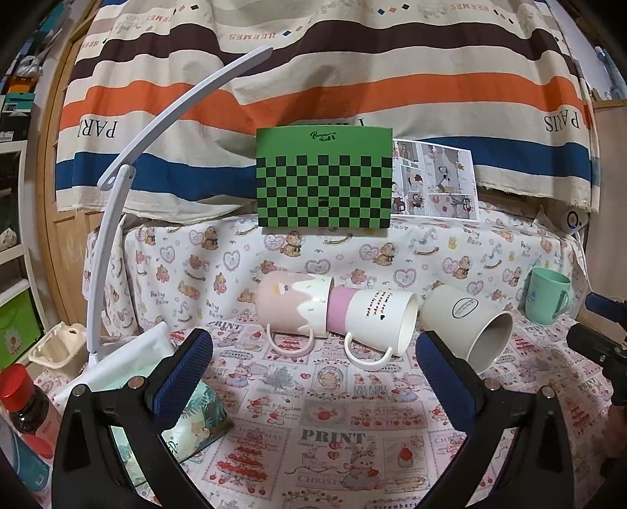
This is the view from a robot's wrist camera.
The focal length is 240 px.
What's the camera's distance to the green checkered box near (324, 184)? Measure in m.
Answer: 0.287
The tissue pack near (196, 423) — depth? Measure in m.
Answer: 0.130
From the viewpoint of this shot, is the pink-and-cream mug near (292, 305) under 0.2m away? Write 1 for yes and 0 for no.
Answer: 0
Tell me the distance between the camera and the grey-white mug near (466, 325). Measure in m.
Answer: 0.212
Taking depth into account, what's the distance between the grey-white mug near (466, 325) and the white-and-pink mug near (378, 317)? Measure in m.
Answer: 0.100
